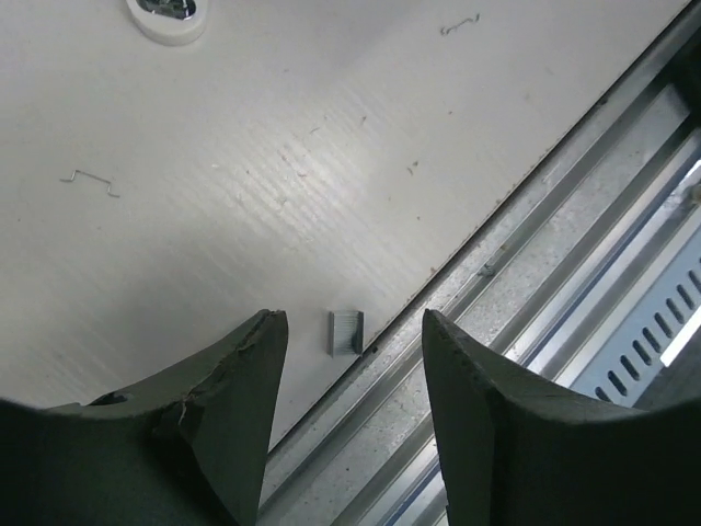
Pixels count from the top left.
So how far is the aluminium rail at (526, 274) from point (593, 340)?
5.2 centimetres.
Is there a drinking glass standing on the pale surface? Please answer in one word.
No
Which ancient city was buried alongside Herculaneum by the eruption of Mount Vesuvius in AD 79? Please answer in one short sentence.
The city was Pompeii.
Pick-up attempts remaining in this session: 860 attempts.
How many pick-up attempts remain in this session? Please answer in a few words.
860 attempts
camera to point (54, 217) distance pls
15.0 centimetres.
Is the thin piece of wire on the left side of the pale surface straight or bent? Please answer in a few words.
It is bent.
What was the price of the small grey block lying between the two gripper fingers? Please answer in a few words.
The photo cannot tell.
Give the depth of the aluminium rail at (526, 274) relative to the camera.
20.6 centimetres.
